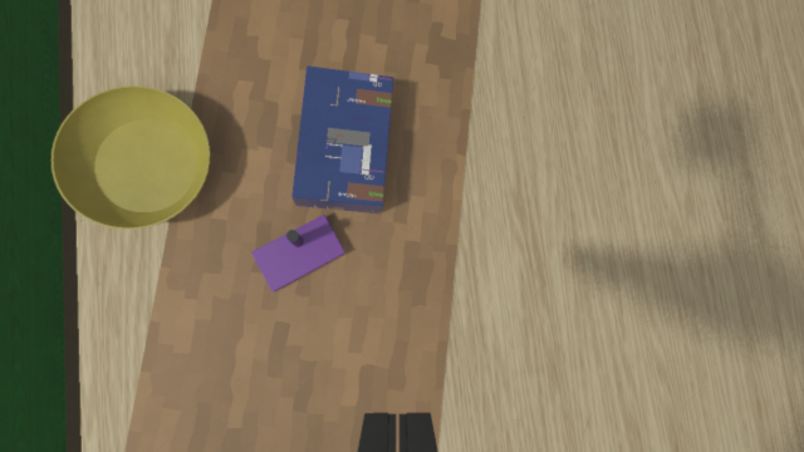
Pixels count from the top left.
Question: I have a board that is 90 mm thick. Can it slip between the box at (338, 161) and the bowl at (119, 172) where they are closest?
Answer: No.

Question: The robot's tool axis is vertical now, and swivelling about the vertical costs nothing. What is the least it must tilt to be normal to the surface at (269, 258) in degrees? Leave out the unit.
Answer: 0

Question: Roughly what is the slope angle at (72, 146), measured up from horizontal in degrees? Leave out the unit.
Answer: 59

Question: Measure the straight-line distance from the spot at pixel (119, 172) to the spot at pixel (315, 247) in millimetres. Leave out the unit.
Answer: 156

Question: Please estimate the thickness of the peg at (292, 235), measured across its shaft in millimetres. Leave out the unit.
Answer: 8

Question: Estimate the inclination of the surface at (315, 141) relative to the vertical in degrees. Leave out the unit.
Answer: 90

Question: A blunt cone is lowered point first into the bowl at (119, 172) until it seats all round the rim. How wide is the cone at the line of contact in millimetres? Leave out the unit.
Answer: 102

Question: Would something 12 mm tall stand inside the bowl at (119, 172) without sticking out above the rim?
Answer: Yes.

